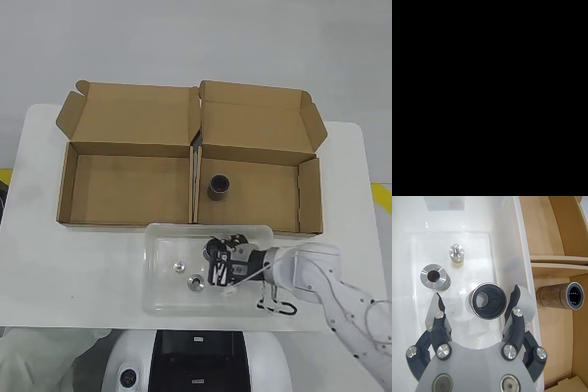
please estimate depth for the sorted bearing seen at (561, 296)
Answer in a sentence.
The sorted bearing seen at (561, 296) appears at a camera distance of 16.8 cm.

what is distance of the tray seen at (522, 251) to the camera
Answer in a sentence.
The estimated depth of the tray seen at (522, 251) from the camera is 11.2 cm.

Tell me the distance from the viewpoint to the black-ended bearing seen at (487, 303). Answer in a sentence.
Looking through the camera, the black-ended bearing seen at (487, 303) is about 19.5 cm away.

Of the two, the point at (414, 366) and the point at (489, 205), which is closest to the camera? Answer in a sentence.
Between the point at (489, 205) and the point at (414, 366), the nearer to the camera turns out to be the point at (414, 366).

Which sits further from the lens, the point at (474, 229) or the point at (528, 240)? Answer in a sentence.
Of the pair the point at (528, 240) and the point at (474, 229), the one farther out is the point at (528, 240).

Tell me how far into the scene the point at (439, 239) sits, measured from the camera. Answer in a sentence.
The point at (439, 239) appears at a camera distance of 17.4 cm.

